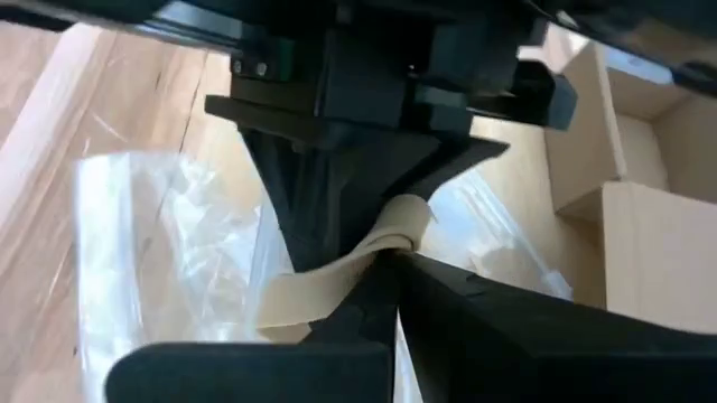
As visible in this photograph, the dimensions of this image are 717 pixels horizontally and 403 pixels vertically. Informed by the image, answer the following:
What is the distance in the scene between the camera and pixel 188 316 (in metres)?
0.160

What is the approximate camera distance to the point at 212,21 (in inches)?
2.77

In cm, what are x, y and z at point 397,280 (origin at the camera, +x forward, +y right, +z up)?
(8.5, 0.8, -1.8)

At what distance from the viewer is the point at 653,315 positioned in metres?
0.168

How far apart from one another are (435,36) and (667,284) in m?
0.187

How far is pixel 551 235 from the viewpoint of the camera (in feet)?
0.728

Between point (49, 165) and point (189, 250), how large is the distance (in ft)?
0.262

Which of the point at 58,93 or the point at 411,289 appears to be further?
the point at 58,93

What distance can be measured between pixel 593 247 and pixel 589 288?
0.028m

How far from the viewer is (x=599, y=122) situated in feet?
0.699

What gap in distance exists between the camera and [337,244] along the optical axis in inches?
3.99

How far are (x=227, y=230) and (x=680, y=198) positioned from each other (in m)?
0.241

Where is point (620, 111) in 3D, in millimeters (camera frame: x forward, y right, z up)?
(279, 201, 72)

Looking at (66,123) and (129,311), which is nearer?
(129,311)

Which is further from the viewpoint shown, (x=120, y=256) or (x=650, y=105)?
(x=650, y=105)

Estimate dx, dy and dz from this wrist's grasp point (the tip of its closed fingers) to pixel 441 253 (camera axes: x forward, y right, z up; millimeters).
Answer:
(91, 34, -9)

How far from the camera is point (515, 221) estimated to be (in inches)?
8.67

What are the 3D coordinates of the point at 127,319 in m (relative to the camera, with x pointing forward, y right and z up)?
(0.154, -0.100, -0.050)

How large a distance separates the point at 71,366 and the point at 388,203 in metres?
0.145

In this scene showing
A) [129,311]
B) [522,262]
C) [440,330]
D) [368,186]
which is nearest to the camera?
[440,330]

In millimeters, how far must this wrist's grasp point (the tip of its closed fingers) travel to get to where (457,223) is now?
111

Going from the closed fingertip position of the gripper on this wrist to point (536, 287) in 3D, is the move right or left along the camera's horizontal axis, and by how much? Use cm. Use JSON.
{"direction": "right", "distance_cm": 8.9}

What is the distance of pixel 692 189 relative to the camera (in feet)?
0.834

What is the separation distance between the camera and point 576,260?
0.716 feet

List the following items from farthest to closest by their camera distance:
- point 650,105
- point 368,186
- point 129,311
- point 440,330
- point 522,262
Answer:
point 650,105
point 522,262
point 129,311
point 368,186
point 440,330

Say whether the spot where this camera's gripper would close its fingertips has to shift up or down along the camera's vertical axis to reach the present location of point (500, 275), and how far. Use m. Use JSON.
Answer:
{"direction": "down", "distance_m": 0.022}

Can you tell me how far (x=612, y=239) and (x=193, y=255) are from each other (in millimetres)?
199
